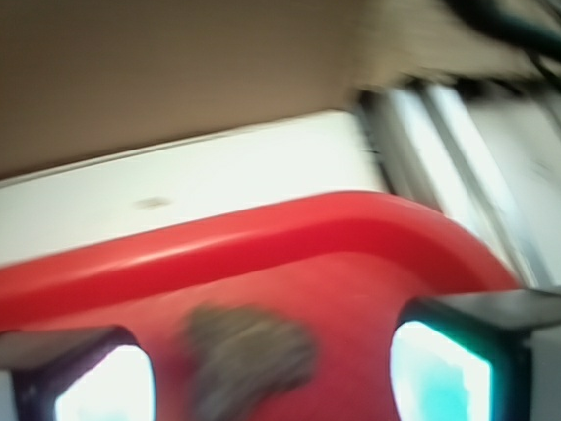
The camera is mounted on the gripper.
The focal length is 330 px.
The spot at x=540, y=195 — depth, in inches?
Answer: That's 6.2 in.
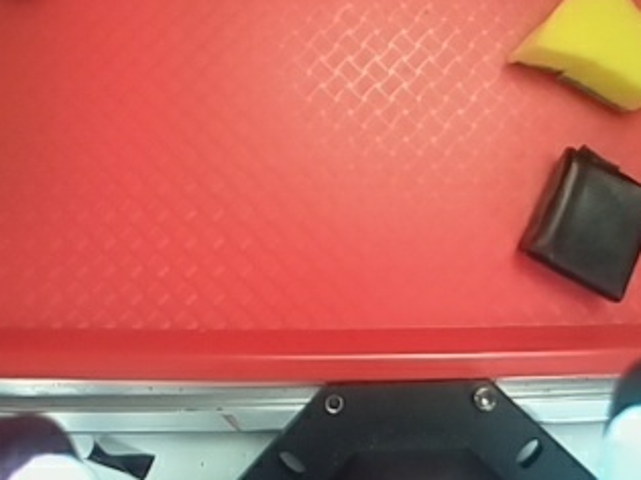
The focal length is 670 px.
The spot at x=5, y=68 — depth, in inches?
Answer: That's 12.0 in.
